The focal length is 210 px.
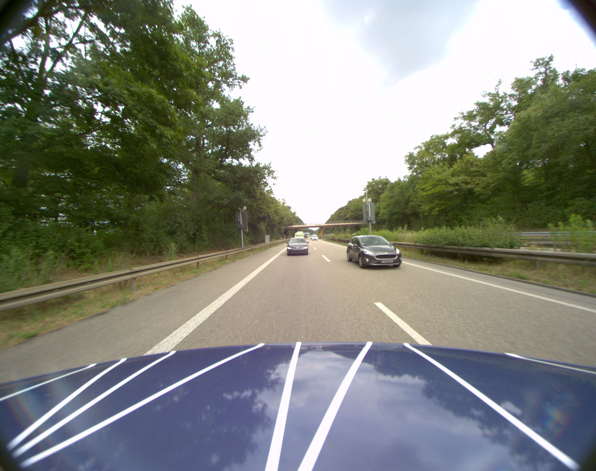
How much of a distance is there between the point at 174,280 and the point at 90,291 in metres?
3.46

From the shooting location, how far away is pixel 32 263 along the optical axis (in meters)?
6.84

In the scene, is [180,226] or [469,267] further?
[180,226]

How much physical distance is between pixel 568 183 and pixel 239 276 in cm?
3105

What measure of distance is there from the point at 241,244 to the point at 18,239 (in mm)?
21771

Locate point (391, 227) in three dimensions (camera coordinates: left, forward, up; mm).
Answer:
(-25980, 59227, 2921)

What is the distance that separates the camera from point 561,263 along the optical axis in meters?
5.49

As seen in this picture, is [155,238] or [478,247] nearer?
[478,247]

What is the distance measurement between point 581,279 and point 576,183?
24.4 m

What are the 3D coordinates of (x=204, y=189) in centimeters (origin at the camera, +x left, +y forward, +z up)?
(705, 1551, 354)

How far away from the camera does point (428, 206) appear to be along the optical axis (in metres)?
34.7

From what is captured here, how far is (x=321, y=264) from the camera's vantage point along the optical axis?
1159cm

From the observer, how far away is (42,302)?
410 centimetres

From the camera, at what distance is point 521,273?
21.8 feet

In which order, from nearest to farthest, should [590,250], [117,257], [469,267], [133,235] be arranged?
[590,250], [469,267], [117,257], [133,235]

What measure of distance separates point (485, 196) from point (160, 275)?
126 feet

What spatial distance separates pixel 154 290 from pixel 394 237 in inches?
615

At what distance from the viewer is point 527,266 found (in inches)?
263

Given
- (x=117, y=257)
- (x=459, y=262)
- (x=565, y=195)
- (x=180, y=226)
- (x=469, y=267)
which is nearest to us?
(x=469, y=267)

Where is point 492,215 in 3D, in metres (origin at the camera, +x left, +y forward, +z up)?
(-25.26, 27.31, 2.92)

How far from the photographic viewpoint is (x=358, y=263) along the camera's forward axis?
11638mm

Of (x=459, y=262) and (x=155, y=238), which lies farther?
(x=155, y=238)

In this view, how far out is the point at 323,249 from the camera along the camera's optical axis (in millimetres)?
23059
